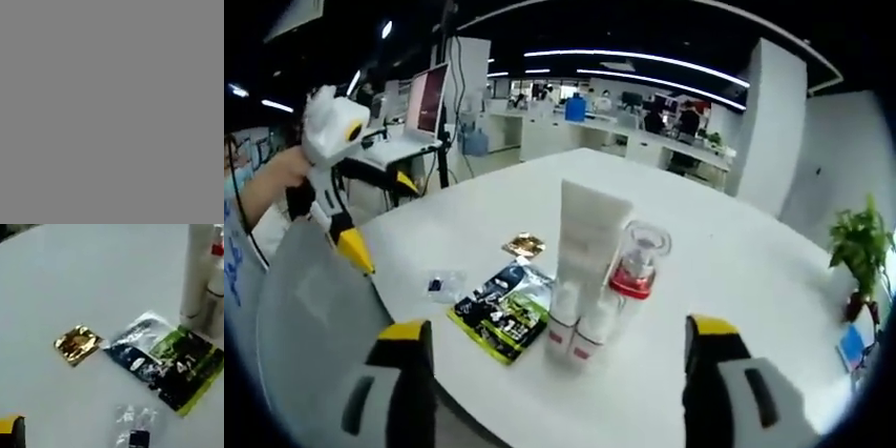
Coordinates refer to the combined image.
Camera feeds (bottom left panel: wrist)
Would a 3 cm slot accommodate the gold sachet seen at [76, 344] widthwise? No.
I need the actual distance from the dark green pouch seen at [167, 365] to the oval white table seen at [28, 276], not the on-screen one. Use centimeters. 44.8
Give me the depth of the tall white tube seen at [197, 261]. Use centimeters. 23.3
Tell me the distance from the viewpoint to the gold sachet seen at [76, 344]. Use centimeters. 31.4
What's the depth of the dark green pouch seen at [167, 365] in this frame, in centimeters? 27.3
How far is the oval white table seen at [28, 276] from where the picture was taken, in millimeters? 496
